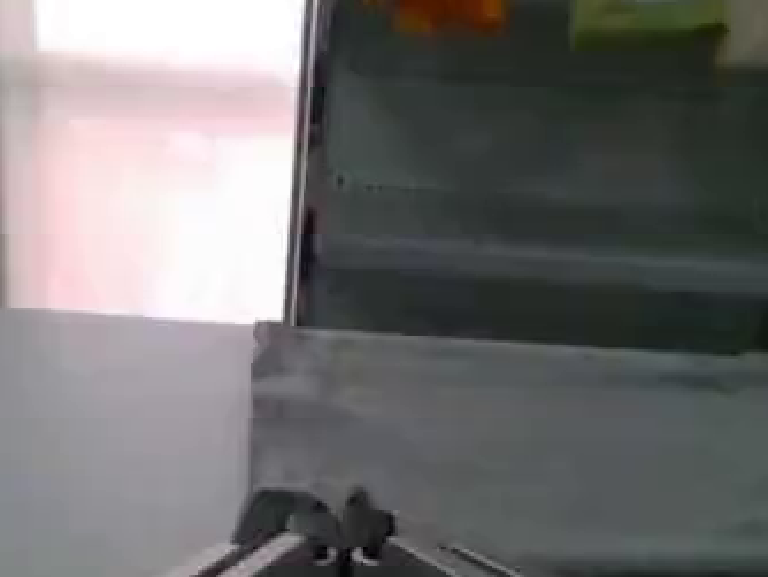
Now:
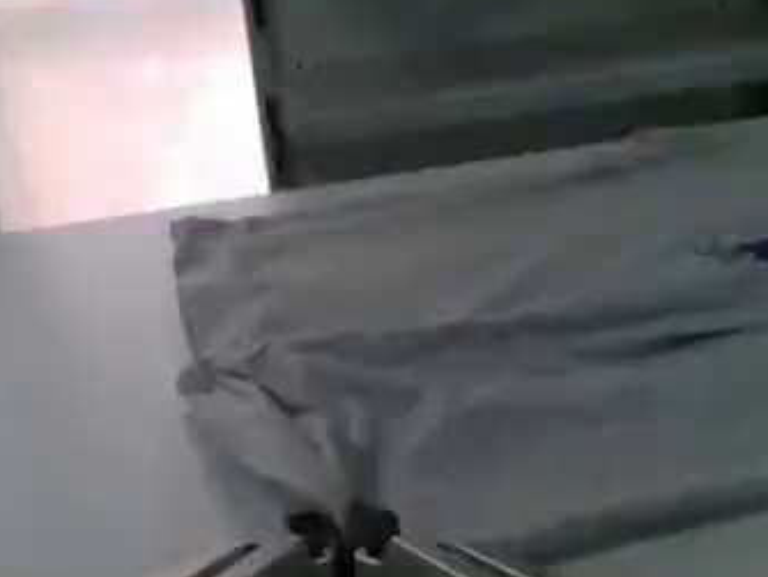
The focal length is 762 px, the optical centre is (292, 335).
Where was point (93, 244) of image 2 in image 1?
[94, 345]
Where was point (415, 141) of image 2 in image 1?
[439, 279]
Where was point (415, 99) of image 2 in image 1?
[450, 244]
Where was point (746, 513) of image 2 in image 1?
out of view
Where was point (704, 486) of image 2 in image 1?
out of view
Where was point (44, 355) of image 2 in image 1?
[8, 481]
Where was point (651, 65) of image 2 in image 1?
[690, 262]
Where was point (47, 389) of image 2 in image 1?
out of view
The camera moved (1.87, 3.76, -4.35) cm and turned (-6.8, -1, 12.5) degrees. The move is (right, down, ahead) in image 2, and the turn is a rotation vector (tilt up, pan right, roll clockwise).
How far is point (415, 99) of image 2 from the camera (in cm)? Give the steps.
Same point in image 1: (450, 244)
Lens distortion: small
Corrected for the turn = (450, 244) rotated by (6.8, 1, -12.5) degrees = (434, 116)
Disparity in x = 434 - 415 = 19 px
Pixels from centre = 434 - 292 = 142 px
Depth = (focal length * move right - pixels from centre * move ahead) / disparity = (762 * 1.87 - 142 * (-4.35)) / 19 = (1424.94 - (-617.7)) / 19 = 2042.64 / 19 = 107.5 cm
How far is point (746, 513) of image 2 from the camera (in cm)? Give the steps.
Same point in image 1: out of view, so can't triangulate
Estimated depth ~ 21.5 cm
